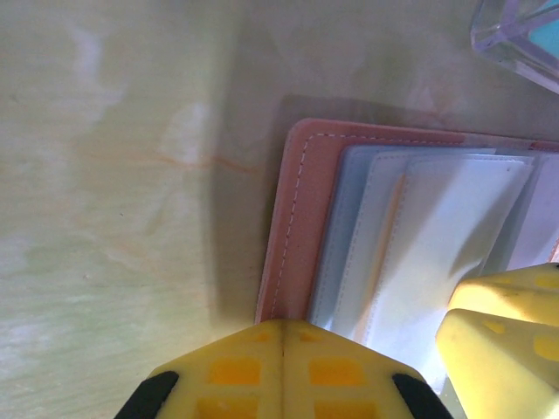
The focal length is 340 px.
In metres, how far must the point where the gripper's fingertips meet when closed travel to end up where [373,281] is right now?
0.028

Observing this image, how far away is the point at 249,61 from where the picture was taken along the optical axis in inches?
2.60

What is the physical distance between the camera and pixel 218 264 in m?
0.079

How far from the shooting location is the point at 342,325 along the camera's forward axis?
0.325 feet

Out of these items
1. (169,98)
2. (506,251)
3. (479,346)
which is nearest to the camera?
(169,98)

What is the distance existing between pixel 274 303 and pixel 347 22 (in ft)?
0.222

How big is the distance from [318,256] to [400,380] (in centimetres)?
3.5

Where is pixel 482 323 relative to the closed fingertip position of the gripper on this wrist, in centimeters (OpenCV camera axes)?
(5.7, 0.3, 0.1)

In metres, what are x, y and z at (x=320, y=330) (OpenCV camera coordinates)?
(0.010, 0.029, 0.082)

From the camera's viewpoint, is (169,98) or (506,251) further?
(506,251)

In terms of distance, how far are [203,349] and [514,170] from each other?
11.7 centimetres

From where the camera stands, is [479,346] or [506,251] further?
[506,251]

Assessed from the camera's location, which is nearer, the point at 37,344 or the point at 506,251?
the point at 37,344

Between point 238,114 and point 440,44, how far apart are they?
0.060m

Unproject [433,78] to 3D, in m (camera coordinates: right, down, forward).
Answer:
(0.042, -0.036, 0.092)

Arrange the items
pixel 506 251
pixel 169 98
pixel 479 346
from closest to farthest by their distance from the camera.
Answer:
pixel 169 98, pixel 479 346, pixel 506 251

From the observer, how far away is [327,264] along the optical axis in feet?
0.290

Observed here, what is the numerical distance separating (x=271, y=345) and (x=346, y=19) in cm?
7.2

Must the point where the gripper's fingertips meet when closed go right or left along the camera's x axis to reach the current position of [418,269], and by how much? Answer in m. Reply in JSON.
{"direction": "right", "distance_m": 0.043}

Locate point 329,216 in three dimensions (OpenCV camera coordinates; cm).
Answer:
(1.2, 0.2, 8.5)

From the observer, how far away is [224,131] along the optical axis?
6.9 cm

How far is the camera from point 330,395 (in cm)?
5.7

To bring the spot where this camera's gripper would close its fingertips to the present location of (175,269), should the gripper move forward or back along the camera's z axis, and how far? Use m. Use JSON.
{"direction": "back", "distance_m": 0.021}

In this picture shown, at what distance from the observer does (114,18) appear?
53 millimetres

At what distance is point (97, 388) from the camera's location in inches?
2.96

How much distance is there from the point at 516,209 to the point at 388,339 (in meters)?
0.075

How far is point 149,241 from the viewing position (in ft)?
0.227
